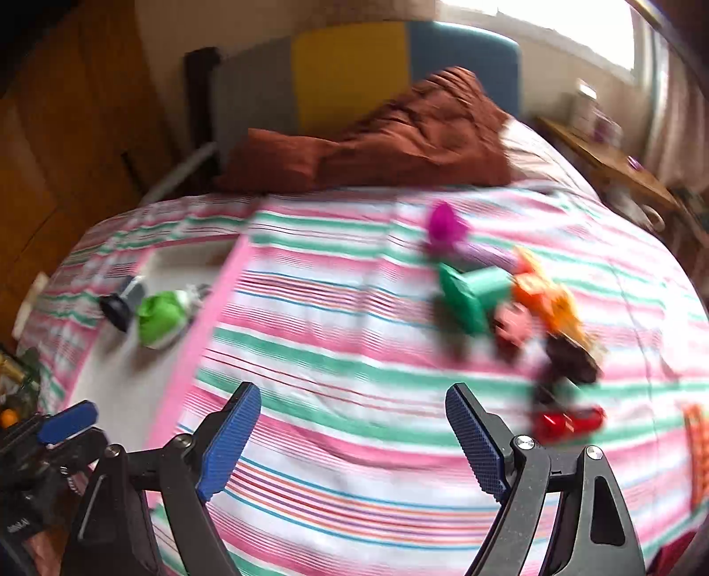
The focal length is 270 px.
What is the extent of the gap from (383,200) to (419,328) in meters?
0.209

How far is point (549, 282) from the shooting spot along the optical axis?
0.227 m

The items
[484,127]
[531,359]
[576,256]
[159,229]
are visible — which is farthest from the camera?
[159,229]

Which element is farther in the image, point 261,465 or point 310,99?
point 310,99

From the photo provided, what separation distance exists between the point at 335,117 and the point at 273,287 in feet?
2.524

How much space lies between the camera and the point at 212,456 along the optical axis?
66 millimetres

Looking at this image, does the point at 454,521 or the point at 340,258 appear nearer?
the point at 454,521

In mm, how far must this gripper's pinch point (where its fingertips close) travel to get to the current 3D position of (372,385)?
81

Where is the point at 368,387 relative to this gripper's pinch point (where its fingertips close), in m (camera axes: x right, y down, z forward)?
(0.012, 0.024, 0.077)

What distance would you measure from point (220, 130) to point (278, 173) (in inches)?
30.95

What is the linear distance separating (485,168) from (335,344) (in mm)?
362

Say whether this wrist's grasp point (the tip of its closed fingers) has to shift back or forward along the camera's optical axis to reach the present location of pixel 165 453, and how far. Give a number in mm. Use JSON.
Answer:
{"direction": "back", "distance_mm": 69}

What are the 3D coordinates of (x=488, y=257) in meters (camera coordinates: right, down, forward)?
(0.138, -0.053, 0.247)

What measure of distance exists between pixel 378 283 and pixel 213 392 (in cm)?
18.4

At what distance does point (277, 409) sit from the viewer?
0.649ft

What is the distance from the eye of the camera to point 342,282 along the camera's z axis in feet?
0.897

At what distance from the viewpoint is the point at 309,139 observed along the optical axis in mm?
366

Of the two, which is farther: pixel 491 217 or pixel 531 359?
pixel 491 217

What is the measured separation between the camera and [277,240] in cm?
31.9

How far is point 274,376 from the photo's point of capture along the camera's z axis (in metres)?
0.215

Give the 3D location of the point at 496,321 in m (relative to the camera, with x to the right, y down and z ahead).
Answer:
(0.130, 0.011, 0.222)

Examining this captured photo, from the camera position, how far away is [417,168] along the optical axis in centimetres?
35.0

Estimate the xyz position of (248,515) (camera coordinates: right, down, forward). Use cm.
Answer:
(-7.4, 14.6, 14.3)

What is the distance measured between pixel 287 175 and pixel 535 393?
1.347 feet

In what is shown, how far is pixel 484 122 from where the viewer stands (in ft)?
1.168

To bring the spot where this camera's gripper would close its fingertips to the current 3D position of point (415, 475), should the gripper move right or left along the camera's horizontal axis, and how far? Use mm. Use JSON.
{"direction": "right", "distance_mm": 43}

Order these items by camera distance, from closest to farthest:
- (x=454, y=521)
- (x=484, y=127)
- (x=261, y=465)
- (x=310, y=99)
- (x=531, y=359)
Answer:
(x=454, y=521)
(x=261, y=465)
(x=531, y=359)
(x=484, y=127)
(x=310, y=99)
